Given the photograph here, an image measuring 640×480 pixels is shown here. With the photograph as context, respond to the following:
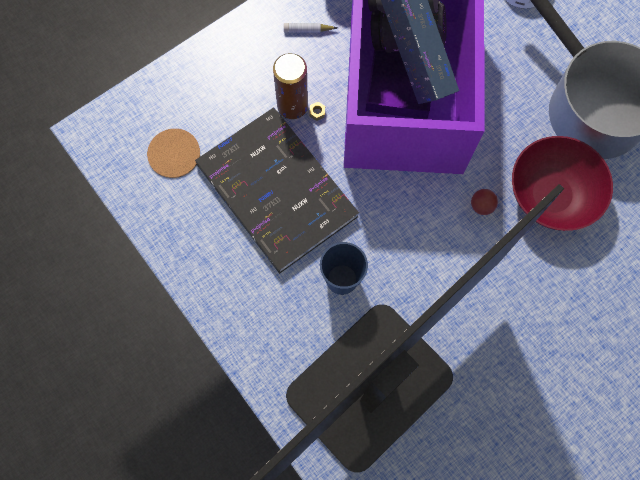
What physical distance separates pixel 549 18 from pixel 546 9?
15 millimetres

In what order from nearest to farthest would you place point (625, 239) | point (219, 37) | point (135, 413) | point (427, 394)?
point (427, 394)
point (625, 239)
point (219, 37)
point (135, 413)

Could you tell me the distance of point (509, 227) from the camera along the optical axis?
4.102 feet

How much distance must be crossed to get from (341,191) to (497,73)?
0.35 m

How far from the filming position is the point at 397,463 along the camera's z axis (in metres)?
1.14

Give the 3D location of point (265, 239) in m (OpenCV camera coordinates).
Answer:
(-0.087, -0.001, 1.221)

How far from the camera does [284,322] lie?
3.953 feet

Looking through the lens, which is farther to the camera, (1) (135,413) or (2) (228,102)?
(1) (135,413)

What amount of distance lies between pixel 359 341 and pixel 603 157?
51.4 centimetres

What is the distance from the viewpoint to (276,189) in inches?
49.01

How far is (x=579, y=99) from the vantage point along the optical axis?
131.2 cm

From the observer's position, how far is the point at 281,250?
121.5 cm

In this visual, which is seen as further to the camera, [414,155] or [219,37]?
[219,37]

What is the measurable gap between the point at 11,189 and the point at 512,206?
140.4cm

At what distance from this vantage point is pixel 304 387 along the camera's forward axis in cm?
116.6

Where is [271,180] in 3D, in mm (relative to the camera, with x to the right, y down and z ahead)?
(-79, -97, 1249)

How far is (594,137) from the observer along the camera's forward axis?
1217 mm
